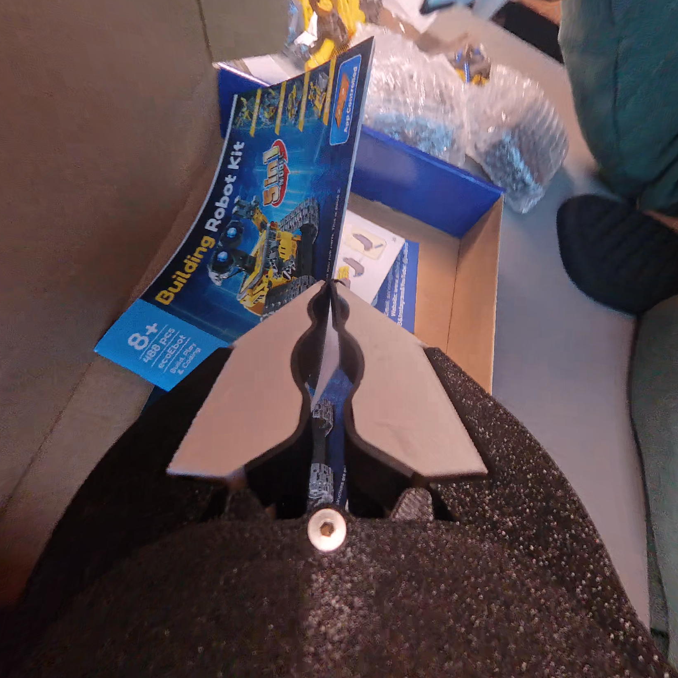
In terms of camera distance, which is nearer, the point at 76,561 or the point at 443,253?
the point at 76,561

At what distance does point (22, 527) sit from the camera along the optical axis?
16.2 cm

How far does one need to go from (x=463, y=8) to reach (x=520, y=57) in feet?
0.33

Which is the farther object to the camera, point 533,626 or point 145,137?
point 145,137

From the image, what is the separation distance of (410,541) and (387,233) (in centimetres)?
25.4

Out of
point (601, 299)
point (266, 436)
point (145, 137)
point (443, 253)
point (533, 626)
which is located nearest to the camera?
point (533, 626)

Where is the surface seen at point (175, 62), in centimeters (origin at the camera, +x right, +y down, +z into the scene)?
(-8.9, -15.2, 17.2)

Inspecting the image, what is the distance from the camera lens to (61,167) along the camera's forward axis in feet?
0.42

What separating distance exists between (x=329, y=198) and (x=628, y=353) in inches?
12.94

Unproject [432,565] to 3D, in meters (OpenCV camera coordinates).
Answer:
(0.014, 0.033, 0.050)

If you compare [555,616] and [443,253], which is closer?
[555,616]

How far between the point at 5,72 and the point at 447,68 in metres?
0.33

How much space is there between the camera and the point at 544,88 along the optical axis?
16.20 inches

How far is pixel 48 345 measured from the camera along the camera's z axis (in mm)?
151

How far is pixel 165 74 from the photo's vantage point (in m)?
0.17

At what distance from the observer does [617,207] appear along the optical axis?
13.47 inches

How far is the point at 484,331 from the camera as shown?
0.21 meters

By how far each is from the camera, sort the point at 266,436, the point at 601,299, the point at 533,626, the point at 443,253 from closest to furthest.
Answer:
the point at 533,626 → the point at 266,436 → the point at 443,253 → the point at 601,299

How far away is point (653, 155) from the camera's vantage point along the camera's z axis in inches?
11.47

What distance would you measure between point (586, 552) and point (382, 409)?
42 millimetres

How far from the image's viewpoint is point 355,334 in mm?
102

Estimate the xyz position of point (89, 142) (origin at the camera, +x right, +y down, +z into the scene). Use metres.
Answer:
(-0.107, -0.085, 0.137)

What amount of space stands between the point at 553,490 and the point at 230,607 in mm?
58
